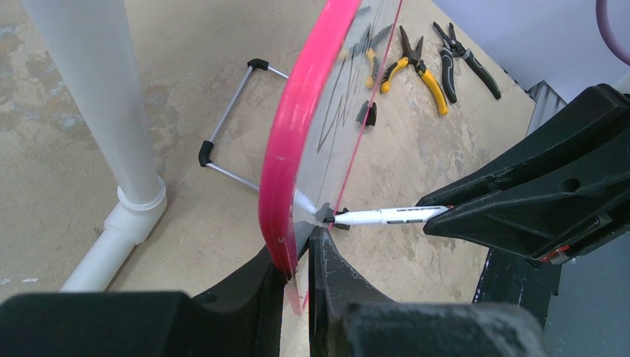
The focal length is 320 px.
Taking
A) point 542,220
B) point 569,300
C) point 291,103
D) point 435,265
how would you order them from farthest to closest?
point 569,300
point 435,265
point 542,220
point 291,103

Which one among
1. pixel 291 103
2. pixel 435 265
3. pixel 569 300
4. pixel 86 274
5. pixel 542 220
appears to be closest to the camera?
pixel 291 103

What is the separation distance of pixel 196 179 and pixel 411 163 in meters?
0.276

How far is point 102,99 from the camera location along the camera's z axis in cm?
13.1

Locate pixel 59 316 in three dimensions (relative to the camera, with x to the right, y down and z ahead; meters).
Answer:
(-0.027, 0.014, 0.033)

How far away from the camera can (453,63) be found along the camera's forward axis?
55.1 centimetres

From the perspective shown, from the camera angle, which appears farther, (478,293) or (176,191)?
(478,293)

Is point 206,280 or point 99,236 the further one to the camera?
point 206,280

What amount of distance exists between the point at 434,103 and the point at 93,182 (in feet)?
1.482

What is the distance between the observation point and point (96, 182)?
280mm

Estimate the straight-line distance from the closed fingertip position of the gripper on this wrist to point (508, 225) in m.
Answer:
0.140

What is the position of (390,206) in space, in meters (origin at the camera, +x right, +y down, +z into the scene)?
(0.088, 0.031, 0.400)

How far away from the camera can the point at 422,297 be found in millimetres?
378

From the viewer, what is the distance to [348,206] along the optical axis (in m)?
0.376

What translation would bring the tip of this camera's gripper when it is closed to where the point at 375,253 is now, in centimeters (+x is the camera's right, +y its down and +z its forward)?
(7.2, 6.0, 22.3)

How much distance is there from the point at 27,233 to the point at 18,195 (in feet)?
0.109

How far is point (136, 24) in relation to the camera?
0.344m

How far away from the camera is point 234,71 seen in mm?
374

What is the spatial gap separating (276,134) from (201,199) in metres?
0.272

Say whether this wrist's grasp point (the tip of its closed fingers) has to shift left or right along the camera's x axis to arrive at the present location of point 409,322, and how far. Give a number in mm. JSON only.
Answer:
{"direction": "right", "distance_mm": 17}

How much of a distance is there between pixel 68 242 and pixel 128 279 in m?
0.056

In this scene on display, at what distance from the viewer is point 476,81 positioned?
1.841ft

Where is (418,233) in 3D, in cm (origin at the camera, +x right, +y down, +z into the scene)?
(12.6, 6.6, 40.6)

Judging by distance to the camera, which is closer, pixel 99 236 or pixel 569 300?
pixel 99 236

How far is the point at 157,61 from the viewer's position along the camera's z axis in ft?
1.116

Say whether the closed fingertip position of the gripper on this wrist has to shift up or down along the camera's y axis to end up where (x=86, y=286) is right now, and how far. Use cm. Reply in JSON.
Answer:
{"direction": "down", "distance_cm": 5.5}

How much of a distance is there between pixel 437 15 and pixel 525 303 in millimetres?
503
